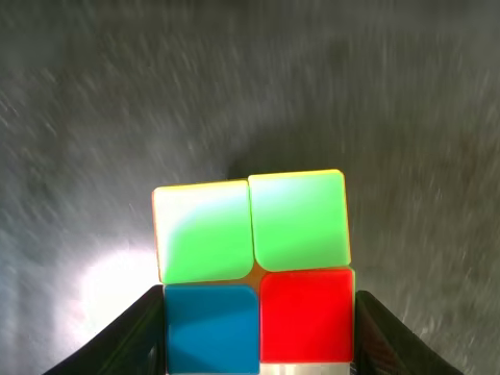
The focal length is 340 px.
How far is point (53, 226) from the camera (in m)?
0.166
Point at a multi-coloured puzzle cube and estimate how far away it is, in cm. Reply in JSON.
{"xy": [256, 275], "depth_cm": 8.7}
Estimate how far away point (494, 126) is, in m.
0.175
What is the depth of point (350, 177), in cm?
17.2
